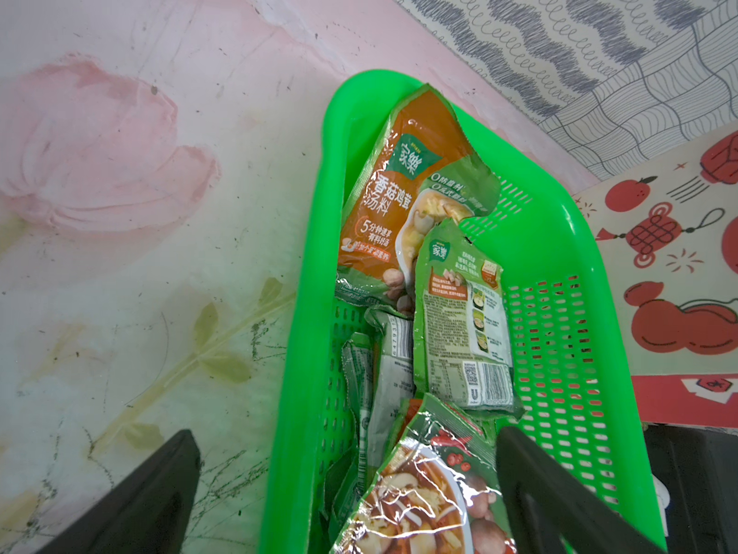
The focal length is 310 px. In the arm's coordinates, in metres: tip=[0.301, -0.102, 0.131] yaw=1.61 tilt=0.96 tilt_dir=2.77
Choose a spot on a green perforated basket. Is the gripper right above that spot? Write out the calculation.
Green perforated basket: at (570, 360)
Going straight down, the gripper lands at: (323, 440)
Error right in the image ~ 0.234 m
Error up in the image ~ 0.040 m
Image right, in the arm's axes = (cos(yaw), sin(yaw)) = (cos(1.61), sin(1.61)) = (-0.039, 0.999)
Image up, in the arm's axes = (-sin(yaw), cos(yaw)) = (-0.999, -0.039)
Move = error right * image right + error up * image up = 0.234 * (-0.039, 0.999) + 0.040 * (-0.999, -0.039) = (-0.049, 0.232) m
Target = tip + move = (0.301, -0.102) + (-0.049, 0.232) = (0.252, 0.130) m
Length of the move = sqrt((-0.049)**2 + 0.232**2) = 0.237 m
Lined up (within 0.02 m)? 0.237 >= 0.02, so no
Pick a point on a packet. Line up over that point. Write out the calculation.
Packet: at (425, 181)
Going straight down, the gripper lands at: (323, 440)
Error right in the image ~ 0.099 m
Error up in the image ~ 0.160 m
Image right, in the arm's axes = (cos(yaw), sin(yaw)) = (cos(1.61), sin(1.61)) = (-0.039, 0.999)
Image up, in the arm's axes = (-sin(yaw), cos(yaw)) = (-0.999, -0.039)
Move = error right * image right + error up * image up = 0.099 * (-0.039, 0.999) + 0.160 * (-0.999, -0.039) = (-0.164, 0.093) m
Target = tip + move = (0.301, -0.102) + (-0.164, 0.093) = (0.137, -0.009) m
Length of the move = sqrt((-0.164)**2 + 0.093**2) = 0.189 m
Already lined up (within 0.02 m)? 0.189 >= 0.02, so no
